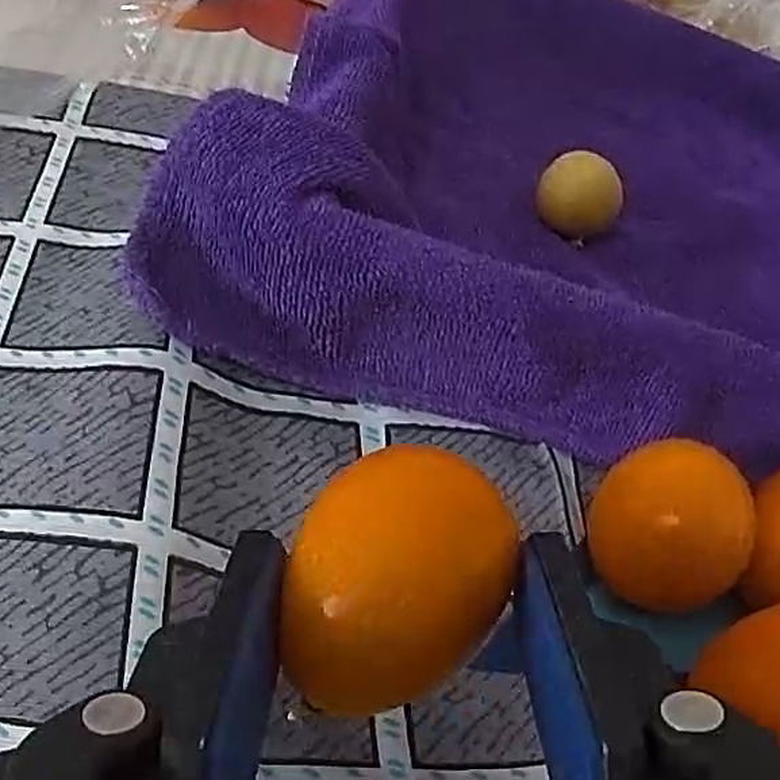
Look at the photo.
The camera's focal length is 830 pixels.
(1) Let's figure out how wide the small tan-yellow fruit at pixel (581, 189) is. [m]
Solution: approximately 0.025 m
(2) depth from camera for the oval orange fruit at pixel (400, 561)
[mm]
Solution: approximately 105 mm
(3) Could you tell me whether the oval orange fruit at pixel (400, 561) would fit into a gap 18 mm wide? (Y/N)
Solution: N
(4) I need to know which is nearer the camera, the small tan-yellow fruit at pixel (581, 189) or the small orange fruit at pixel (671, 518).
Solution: the small orange fruit
